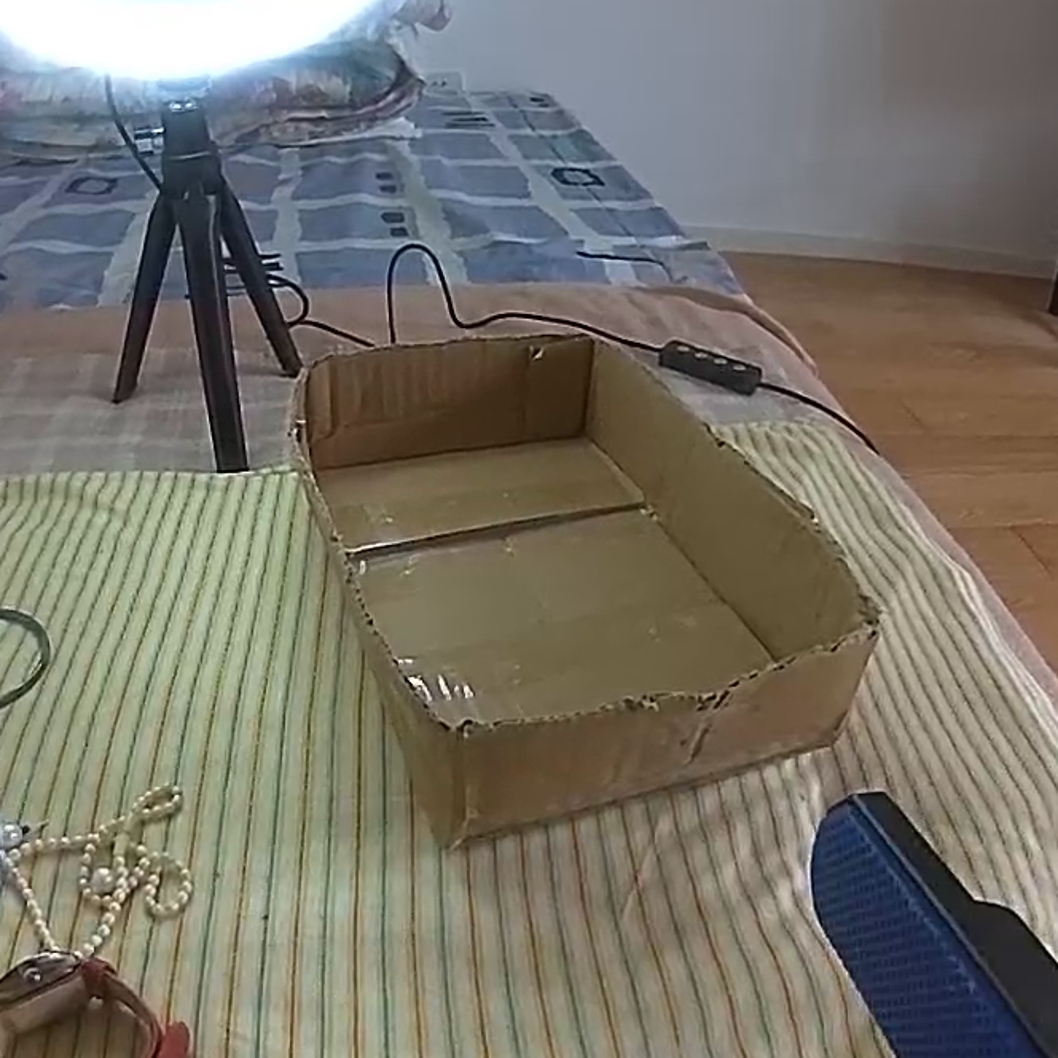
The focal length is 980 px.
(1) Should a rope on the red-strapped watch be pulled rightwards to centre it in the frame?
A) no
B) yes
Solution: B
(2) If a curtain were drawn across the photo starting from the right edge, would the red-strapped watch be hidden before the centre is?
A) no
B) yes
Solution: A
